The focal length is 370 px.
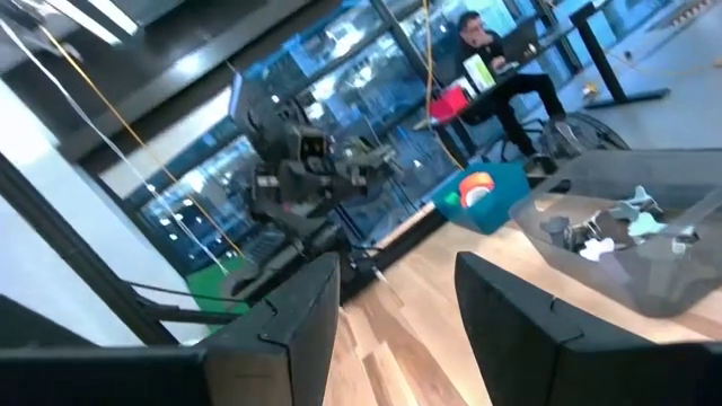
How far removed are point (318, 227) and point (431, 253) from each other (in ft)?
0.751

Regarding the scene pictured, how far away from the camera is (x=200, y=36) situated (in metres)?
3.305

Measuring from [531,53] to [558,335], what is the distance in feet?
9.505

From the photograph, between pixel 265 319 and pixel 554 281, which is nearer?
pixel 265 319

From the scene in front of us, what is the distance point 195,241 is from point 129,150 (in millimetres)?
1017

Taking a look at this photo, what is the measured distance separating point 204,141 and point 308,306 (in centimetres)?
379.0

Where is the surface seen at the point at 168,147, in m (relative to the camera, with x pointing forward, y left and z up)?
(3.426, 1.872, 0.544)

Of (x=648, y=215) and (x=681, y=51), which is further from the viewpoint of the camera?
(x=681, y=51)

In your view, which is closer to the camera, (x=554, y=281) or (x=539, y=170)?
(x=554, y=281)

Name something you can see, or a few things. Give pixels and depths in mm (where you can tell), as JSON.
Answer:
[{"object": "blue bin", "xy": [504, 179]}, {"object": "grey bin", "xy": [648, 276], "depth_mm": 313}, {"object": "worktop", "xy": [417, 331], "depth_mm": 519}]

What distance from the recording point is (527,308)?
0.231ft

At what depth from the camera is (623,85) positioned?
10.699 ft

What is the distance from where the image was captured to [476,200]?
647 mm

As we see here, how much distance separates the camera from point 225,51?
337.7 centimetres

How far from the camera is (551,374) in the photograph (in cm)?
6.2

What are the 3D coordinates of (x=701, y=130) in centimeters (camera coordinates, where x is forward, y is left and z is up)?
(202.0, -184.4, 41.6)

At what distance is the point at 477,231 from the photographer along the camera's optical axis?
2.148 feet

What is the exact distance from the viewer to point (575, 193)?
0.487m
